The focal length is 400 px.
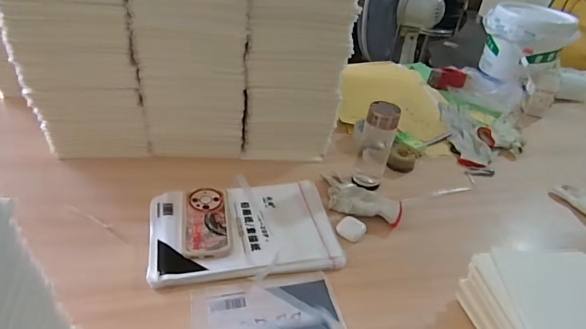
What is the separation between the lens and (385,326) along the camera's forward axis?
0.618 metres

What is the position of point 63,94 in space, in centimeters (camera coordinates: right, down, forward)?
(-42.9, -13.1, 74.8)

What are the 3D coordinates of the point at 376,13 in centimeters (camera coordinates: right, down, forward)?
(28.8, -52.1, 138.5)

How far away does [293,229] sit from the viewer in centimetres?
73.3

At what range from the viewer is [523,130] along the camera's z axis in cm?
108.9

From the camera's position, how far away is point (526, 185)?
92.2 centimetres

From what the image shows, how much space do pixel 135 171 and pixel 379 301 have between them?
0.586 meters

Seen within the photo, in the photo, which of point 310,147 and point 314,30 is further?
point 310,147

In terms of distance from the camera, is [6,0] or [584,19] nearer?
[6,0]

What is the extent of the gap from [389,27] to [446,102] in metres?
0.389

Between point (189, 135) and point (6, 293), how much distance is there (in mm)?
578

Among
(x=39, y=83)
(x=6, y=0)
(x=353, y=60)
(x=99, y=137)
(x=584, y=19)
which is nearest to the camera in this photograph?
(x=6, y=0)

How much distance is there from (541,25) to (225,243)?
106.8 centimetres

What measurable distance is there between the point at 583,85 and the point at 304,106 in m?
0.997

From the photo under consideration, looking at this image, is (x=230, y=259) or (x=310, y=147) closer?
(x=230, y=259)

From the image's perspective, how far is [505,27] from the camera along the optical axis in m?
1.157

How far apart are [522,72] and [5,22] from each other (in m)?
1.240

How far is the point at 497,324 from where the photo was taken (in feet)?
1.838

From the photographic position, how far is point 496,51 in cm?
122.5

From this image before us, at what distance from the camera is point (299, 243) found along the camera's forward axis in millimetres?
704

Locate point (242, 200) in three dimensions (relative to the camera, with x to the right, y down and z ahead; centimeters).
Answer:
(-9.6, 6.9, 76.2)

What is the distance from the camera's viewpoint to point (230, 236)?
27.38 inches

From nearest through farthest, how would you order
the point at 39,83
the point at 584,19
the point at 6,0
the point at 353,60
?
the point at 6,0, the point at 39,83, the point at 353,60, the point at 584,19
